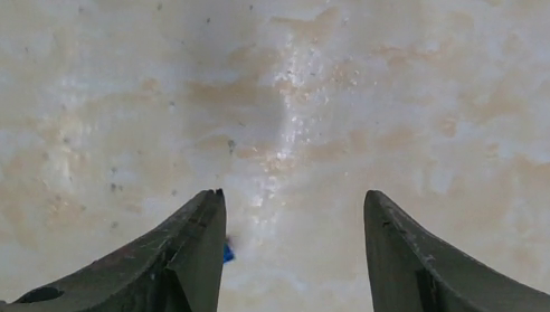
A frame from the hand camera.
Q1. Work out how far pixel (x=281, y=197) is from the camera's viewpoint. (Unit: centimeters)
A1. 22.4 cm

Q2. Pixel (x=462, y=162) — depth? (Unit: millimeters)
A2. 236 mm

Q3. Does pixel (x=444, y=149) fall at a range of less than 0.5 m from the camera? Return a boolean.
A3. true

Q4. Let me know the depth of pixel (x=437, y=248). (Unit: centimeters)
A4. 9.7 cm

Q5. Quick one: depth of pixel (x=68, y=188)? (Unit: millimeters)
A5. 206 mm

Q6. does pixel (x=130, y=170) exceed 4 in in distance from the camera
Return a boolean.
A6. true

